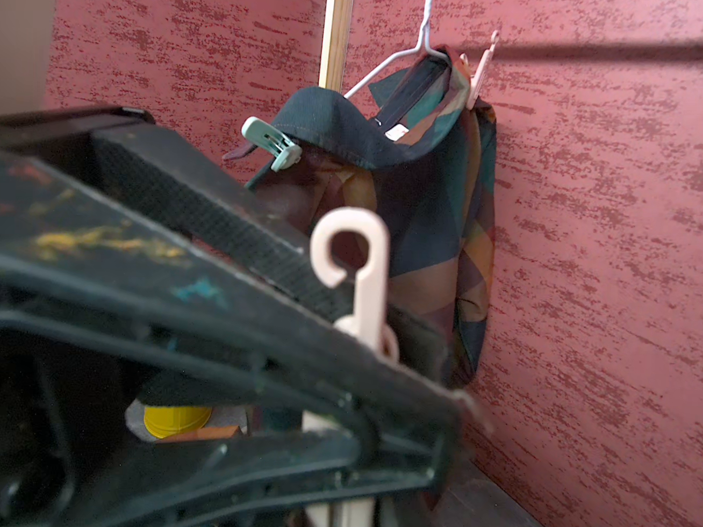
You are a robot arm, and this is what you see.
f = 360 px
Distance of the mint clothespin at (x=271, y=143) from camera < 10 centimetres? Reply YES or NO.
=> NO
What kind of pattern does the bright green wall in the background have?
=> The wall is not green; it is pink with darker red mottled streaks.
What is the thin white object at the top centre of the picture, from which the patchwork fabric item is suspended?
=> It is a hanger.
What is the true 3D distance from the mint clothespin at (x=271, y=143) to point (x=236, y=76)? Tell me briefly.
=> A string stretched from the mint clothespin at (x=271, y=143) to point (x=236, y=76) would measure 43.8 centimetres.
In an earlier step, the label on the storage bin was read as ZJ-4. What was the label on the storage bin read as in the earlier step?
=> ZJ-4
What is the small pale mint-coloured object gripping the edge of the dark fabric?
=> It is a plastic clothespin.
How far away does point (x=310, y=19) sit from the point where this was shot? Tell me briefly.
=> The estimated depth of point (x=310, y=19) from the camera is 61.9 centimetres.
